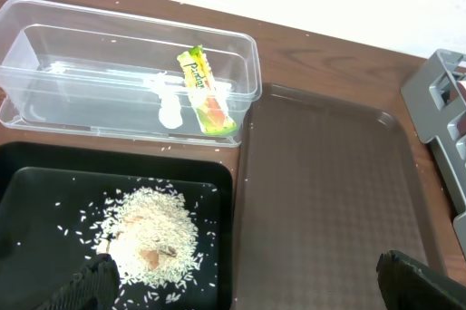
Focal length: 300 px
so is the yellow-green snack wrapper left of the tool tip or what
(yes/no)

Yes.

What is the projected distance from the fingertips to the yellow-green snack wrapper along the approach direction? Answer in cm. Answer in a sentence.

The forward distance from the fingertips along the tool axis to the yellow-green snack wrapper is 30.6cm.

